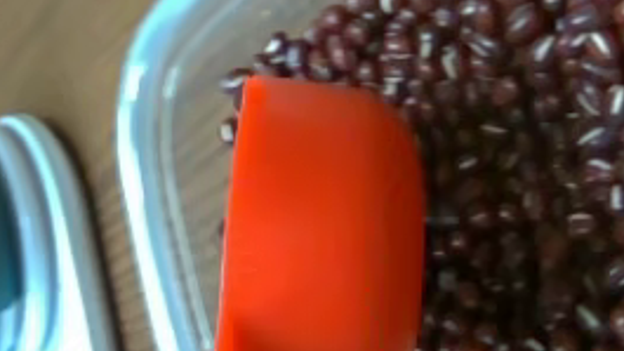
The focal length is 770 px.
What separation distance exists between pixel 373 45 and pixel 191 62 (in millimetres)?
46

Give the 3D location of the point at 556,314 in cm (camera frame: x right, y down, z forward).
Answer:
(4.6, 2.6, 14.9)

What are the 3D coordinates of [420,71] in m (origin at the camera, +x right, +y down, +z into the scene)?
(0.022, -0.022, 0.166)

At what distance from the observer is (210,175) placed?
0.677ft

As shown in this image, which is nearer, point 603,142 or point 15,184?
point 603,142

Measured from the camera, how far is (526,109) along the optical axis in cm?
15.1

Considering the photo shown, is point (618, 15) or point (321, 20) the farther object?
point (321, 20)

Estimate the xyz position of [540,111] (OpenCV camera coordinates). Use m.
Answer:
(0.042, -0.012, 0.148)

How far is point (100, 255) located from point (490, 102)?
11.19 inches

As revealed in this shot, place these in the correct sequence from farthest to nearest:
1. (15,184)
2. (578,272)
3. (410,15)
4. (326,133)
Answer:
(15,184)
(410,15)
(578,272)
(326,133)

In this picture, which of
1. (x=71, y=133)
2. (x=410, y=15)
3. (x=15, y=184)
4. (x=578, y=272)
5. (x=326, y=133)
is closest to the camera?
(x=326, y=133)

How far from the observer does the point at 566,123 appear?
5.71 inches

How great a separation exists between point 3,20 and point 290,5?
0.368 metres

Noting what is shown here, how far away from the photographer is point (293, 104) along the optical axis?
0.418 ft

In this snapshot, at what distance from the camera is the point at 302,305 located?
0.375ft

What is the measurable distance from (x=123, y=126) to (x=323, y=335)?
10.4 centimetres

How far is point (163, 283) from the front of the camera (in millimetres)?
195

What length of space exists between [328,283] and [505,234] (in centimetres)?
5.5

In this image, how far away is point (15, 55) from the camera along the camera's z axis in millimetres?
471

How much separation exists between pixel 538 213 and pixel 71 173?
0.294m

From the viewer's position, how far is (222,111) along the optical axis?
0.678ft

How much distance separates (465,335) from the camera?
0.544 feet

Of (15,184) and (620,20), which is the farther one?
(15,184)
